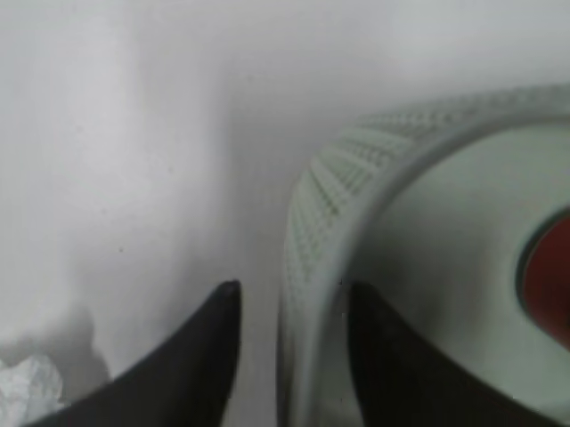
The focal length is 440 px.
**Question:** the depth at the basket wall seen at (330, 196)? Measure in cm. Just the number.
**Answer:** 14.6

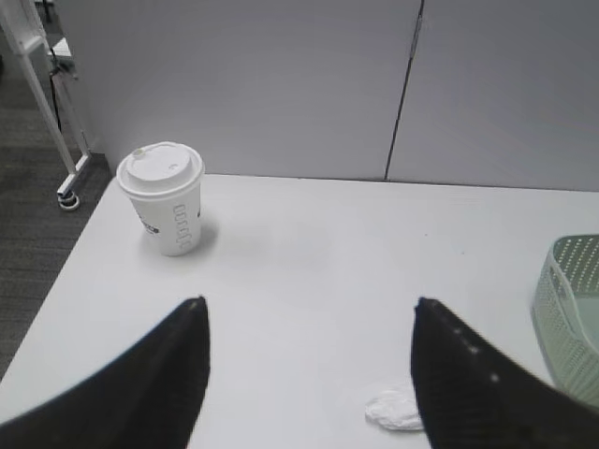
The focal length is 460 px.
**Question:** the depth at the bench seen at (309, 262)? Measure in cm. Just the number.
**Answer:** 53.5

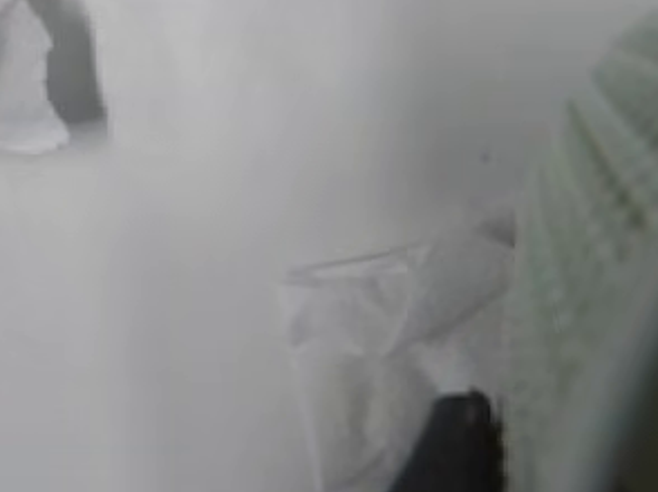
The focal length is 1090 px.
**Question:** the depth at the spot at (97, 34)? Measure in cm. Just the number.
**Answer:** 19.6

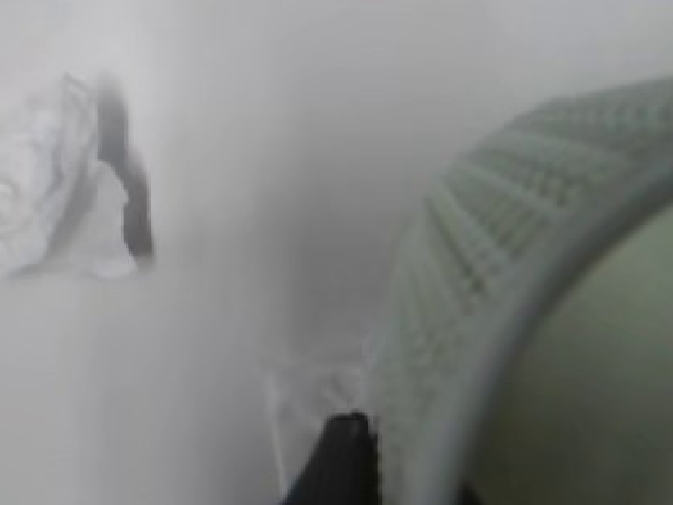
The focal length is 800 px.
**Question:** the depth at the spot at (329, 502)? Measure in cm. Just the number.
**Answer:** 9.1

